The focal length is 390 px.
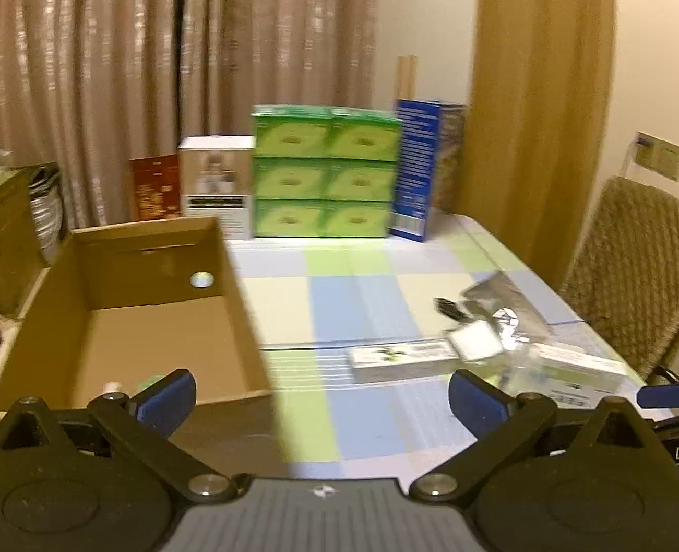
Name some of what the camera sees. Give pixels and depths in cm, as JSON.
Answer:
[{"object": "tall blue box", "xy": [417, 168], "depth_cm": 72.6}, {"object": "wicker chair", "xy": [639, 270], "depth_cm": 79.0}, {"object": "checked tablecloth", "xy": [331, 291], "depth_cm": 60.5}, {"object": "cardboard box", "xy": [133, 312], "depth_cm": 49.9}]

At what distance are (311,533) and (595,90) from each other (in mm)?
1260

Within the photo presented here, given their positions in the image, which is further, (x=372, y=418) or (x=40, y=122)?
(x=40, y=122)

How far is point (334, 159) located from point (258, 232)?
0.203 metres

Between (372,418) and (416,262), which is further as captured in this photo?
(416,262)

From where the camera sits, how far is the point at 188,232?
491mm

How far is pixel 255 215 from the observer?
0.721 meters

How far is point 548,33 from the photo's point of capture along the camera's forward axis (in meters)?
0.765

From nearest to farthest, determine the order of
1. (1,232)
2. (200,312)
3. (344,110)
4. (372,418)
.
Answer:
(372,418) < (200,312) < (344,110) < (1,232)

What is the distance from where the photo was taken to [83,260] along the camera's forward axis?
17.78 inches

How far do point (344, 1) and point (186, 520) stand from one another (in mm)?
1758

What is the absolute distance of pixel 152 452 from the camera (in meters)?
0.066

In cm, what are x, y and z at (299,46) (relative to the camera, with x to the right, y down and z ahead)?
(-15.7, -93.2, 139.1)

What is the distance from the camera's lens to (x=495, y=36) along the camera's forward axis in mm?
755

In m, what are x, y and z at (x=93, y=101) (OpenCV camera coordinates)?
(-1.000, -0.720, 1.253)

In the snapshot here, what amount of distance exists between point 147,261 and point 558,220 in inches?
43.54

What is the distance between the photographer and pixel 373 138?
0.676 meters

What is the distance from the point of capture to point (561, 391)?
38.2 centimetres
